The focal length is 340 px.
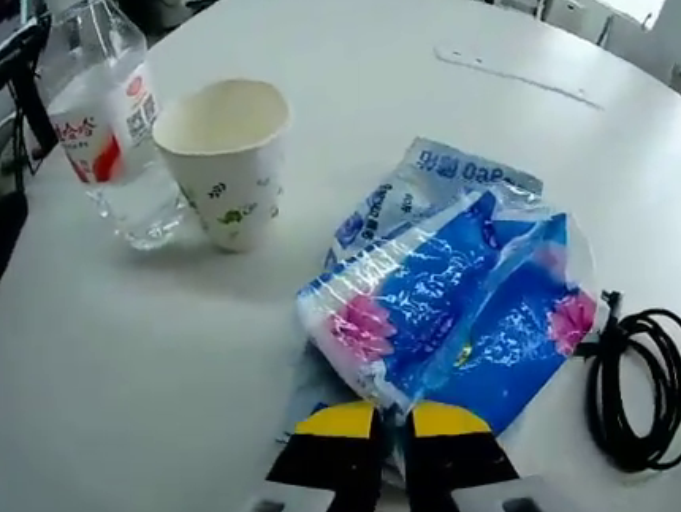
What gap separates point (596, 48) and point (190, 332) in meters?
1.217

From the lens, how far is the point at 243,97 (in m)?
0.165

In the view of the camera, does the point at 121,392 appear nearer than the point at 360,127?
Yes

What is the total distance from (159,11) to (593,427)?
3.741m

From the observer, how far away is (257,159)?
5.51 inches

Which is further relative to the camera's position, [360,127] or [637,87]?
[637,87]

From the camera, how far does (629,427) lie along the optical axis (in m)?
0.119

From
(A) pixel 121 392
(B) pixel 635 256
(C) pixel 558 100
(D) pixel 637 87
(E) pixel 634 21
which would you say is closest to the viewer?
(A) pixel 121 392

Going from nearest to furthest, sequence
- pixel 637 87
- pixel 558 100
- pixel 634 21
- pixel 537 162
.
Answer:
pixel 537 162, pixel 558 100, pixel 637 87, pixel 634 21

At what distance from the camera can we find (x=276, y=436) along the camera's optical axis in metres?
0.142

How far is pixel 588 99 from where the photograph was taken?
0.383 m

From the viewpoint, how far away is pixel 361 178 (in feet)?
0.779

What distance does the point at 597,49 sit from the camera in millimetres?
661

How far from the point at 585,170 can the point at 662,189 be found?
0.159 metres

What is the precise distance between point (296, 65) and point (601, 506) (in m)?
0.477

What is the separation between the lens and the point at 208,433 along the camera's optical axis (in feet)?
0.462

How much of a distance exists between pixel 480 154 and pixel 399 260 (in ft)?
0.577

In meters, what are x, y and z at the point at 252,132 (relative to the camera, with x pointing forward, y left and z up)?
(0.172, 0.050, 0.067)

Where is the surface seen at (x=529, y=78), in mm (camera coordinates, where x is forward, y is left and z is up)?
(384, -268, 265)

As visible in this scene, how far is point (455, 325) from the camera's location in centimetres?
12.6

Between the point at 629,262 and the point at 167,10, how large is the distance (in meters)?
3.644

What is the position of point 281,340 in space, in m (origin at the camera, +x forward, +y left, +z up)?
(0.170, 0.032, -0.043)

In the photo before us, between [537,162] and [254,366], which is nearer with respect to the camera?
[254,366]
